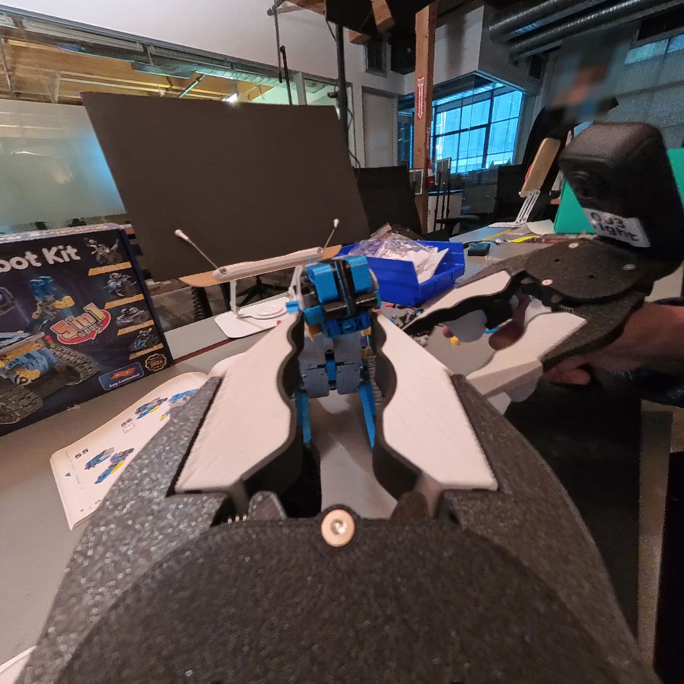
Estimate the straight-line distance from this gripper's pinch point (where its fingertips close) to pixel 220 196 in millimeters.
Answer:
475

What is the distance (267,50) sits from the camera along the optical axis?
3519 millimetres

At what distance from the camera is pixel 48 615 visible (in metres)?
0.194

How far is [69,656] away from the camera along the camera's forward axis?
0.041 meters

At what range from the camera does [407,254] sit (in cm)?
67.1

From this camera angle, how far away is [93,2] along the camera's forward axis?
8.224 ft

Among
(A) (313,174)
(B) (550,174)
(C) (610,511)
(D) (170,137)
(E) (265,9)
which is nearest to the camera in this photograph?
(C) (610,511)

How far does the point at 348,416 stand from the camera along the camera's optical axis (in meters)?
0.340

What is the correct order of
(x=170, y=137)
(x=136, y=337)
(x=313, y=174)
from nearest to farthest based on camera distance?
(x=136, y=337)
(x=170, y=137)
(x=313, y=174)

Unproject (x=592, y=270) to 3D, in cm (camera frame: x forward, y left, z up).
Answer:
(19.8, -17.2, 4.9)

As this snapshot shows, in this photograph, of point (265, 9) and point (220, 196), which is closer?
point (220, 196)

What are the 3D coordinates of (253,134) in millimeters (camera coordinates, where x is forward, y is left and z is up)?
(534, 164, 385)

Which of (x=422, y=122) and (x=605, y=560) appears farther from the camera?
(x=422, y=122)

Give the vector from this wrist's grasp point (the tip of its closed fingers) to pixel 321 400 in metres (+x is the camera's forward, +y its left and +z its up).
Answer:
(0.217, 0.027, -0.090)

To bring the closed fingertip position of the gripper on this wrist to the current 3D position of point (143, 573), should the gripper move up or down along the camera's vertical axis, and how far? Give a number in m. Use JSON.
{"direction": "down", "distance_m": 0.054}

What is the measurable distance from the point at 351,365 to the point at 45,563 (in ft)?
0.940

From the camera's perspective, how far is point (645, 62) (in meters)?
4.577

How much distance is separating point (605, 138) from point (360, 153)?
572.4cm

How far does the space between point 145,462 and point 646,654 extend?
26.1cm

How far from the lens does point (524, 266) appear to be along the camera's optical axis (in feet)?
0.773

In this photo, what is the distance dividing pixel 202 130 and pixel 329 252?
298 millimetres

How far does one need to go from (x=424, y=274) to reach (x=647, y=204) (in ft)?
1.647

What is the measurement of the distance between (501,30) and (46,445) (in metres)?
6.710

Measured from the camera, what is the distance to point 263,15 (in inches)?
132.79

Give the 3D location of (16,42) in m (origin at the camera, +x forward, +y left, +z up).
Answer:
(2.731, 3.100, 2.846)

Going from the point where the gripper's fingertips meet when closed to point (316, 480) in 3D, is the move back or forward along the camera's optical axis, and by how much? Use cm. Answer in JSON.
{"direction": "forward", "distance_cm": 10.7}

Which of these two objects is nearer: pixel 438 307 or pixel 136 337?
pixel 438 307
